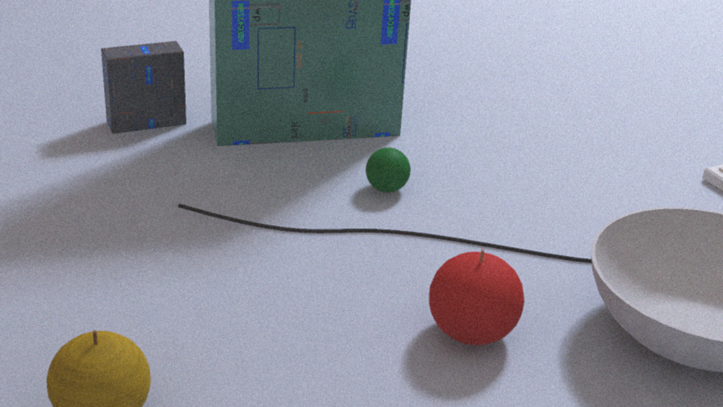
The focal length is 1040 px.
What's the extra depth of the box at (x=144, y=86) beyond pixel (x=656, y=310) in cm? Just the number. 21.0
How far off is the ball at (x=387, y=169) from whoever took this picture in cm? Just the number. 96.7
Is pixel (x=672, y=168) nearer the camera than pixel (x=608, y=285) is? No
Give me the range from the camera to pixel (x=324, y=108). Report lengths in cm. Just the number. 106.2
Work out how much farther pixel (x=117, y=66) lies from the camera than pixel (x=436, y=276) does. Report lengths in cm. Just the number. 24.5
